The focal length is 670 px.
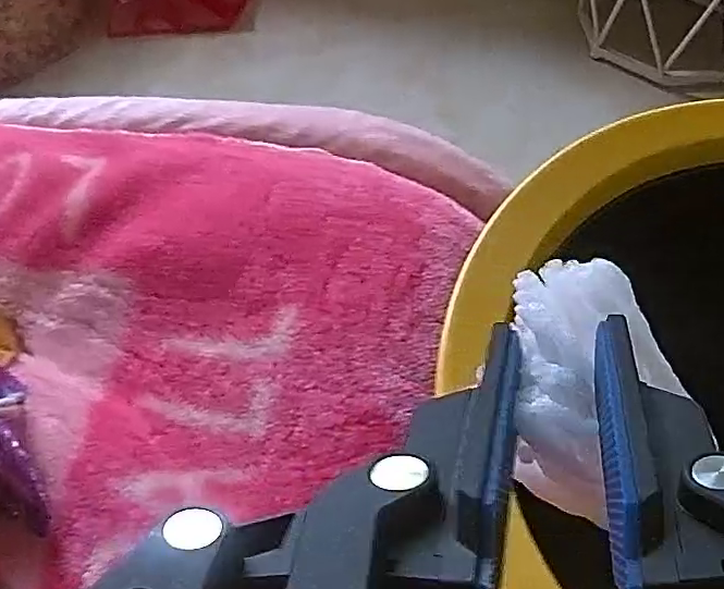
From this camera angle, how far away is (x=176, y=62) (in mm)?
1227

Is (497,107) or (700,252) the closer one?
(700,252)

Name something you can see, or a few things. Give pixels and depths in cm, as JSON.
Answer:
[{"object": "yellow-rimmed bin", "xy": [486, 247], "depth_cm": 21.1}, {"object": "small tied white bag", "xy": [567, 302], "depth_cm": 12.4}, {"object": "pink blanket", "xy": [170, 280], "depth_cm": 25.4}]

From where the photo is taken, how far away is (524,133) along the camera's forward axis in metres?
0.99

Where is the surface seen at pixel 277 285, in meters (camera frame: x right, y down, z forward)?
(-0.032, -0.003, 0.247)

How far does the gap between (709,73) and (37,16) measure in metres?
1.32

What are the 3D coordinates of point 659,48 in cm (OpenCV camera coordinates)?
(50.9, -42.9, 102.9)

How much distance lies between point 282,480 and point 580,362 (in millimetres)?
119

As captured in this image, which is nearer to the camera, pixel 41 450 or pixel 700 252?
pixel 41 450

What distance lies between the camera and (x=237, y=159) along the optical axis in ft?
0.94

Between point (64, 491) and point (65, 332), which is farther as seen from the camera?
point (65, 332)

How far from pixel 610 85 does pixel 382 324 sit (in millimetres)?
961

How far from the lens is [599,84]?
1.03 metres

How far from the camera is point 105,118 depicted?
1.067 ft

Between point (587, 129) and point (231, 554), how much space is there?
1.01 meters

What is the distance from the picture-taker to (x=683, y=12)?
1.08 meters

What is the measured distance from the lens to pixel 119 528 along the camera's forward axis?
7.82 inches

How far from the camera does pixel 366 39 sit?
1193mm
